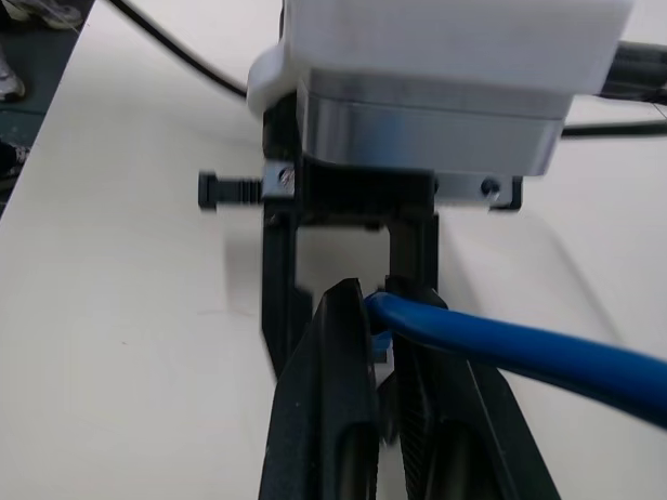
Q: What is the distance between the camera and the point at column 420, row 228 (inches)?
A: 5.2 inches.
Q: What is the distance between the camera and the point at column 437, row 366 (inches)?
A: 2.6 inches.
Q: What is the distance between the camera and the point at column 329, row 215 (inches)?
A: 4.7 inches.
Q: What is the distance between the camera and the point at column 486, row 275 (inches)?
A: 7.6 inches.
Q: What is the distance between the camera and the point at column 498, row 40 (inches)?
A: 2.6 inches.
